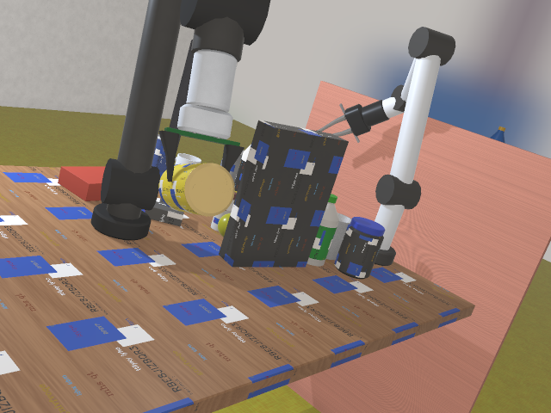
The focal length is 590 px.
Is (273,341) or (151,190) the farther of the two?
(151,190)

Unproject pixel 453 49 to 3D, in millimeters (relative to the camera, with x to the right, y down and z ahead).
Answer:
(412, -365, 1400)

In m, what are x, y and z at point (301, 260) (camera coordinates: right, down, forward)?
(0.055, 0.114, 1.261)

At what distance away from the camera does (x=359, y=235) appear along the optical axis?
127.7 cm

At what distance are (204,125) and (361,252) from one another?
625 mm

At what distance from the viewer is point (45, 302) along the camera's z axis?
0.822 meters

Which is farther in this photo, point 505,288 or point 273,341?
point 505,288

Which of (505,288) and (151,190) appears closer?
(151,190)

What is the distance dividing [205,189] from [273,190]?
42.5 cm

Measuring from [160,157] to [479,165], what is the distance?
2.909 feet

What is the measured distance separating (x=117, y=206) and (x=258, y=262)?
0.300 metres

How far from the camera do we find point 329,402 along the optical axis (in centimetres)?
202.7

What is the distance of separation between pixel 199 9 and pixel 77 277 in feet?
1.506

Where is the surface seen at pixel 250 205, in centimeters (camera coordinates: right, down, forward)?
(-4.7, -0.2, 111.8)

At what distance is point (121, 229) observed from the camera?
1.104 metres

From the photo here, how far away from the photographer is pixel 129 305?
89.0 centimetres

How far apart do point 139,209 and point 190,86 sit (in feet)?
1.428

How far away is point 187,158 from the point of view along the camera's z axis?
63.23 inches

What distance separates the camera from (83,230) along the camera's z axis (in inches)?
43.35

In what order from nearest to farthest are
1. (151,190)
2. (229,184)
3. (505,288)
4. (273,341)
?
(229,184) < (273,341) < (151,190) < (505,288)

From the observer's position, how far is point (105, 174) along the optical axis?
1.132 m

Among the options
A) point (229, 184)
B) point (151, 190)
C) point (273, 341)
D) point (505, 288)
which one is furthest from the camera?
point (505, 288)

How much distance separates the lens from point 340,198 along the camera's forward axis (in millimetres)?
1987
